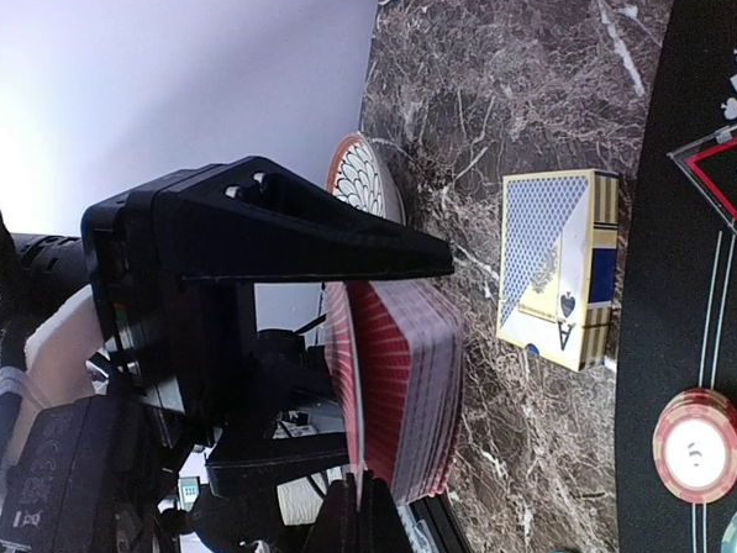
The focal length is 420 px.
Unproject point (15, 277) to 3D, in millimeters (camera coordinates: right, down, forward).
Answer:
(-126, 0, 114)

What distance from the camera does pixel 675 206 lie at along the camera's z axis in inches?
5.39

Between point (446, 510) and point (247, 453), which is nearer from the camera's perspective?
point (247, 453)

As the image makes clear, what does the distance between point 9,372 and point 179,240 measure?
53 mm

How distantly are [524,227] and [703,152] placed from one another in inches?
3.94

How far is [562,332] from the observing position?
7.11 inches

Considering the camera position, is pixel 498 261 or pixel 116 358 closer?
pixel 116 358

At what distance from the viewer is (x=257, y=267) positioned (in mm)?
101

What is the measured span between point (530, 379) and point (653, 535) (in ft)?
0.38

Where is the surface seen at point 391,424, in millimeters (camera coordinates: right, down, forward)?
(6, 36, 99)

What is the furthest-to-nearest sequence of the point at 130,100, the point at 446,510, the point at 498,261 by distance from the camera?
the point at 130,100 > the point at 446,510 > the point at 498,261

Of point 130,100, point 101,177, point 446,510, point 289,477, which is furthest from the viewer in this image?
point 101,177

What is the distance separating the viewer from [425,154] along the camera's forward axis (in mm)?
343

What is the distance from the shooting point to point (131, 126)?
0.44 meters

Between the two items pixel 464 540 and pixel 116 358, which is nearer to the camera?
pixel 116 358

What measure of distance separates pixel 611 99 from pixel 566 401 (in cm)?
15.4

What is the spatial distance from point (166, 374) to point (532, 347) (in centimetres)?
16.8

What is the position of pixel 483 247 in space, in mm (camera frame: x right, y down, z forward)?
(76, -19, 274)

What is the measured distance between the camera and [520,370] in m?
0.24

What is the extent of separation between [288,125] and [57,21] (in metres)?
0.33

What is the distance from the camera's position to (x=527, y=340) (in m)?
0.20

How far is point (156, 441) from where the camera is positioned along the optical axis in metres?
0.13

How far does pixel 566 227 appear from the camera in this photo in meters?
0.18
